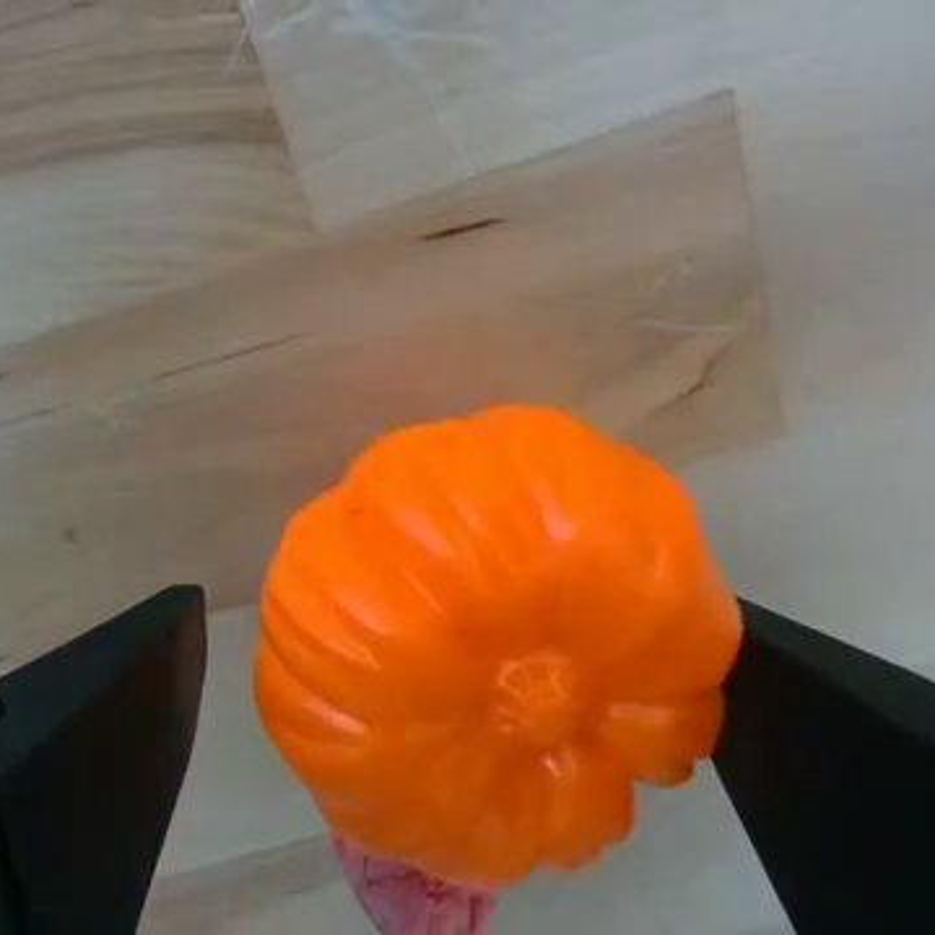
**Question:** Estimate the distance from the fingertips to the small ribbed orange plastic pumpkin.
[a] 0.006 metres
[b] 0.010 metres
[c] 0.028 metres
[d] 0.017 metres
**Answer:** [c] 0.028 metres

